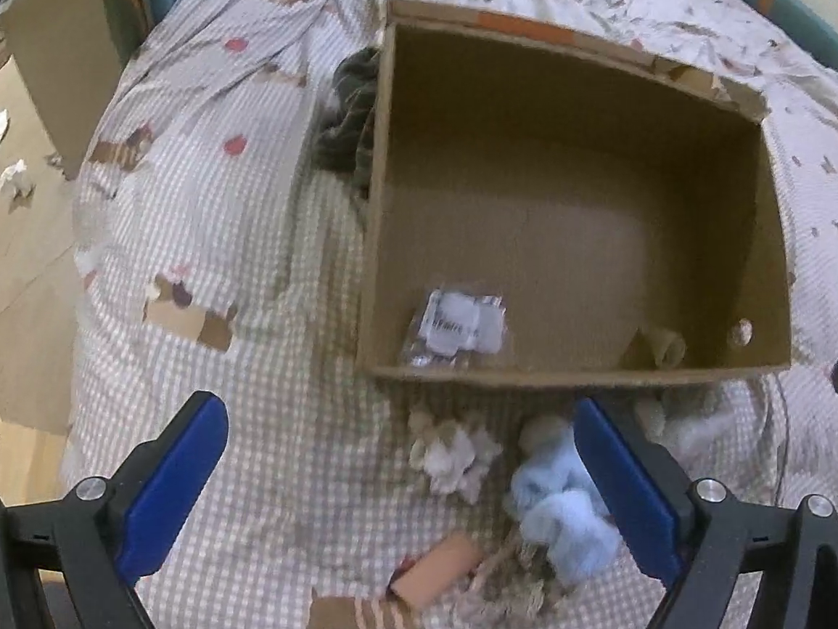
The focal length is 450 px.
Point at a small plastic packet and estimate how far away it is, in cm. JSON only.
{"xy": [460, 329], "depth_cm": 28.4}
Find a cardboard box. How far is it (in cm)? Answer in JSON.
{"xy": [593, 181], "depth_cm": 33.0}
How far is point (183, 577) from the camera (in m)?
0.179
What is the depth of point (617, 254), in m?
0.318
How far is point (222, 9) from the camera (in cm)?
43.4
